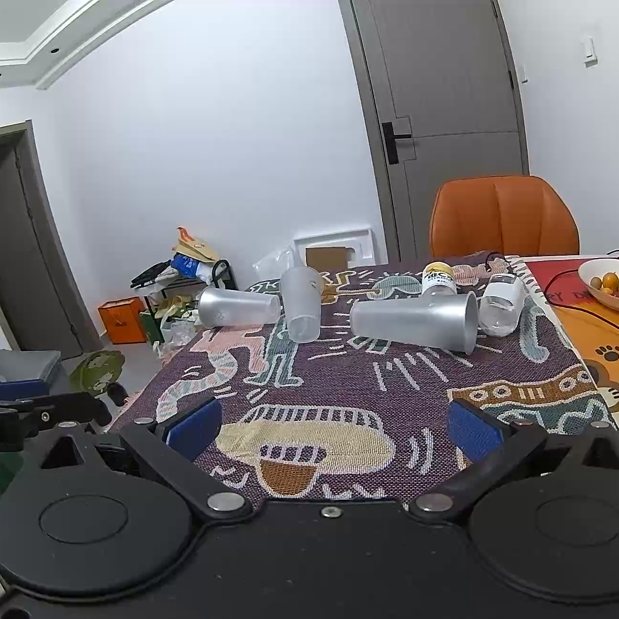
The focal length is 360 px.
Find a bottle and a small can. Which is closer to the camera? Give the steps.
Bottle: pixel (502, 302), depth ≈ 46.4 cm
Small can: pixel (438, 280), depth ≈ 55.6 cm
Compare the depths: 46.4 < 55.6
Answer: bottle
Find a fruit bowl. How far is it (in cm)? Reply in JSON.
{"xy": [597, 267], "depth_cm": 56.3}
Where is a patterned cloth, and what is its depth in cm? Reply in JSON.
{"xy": [343, 415], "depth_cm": 41.5}
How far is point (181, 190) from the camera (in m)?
2.027
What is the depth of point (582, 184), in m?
1.089
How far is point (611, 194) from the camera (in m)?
0.891
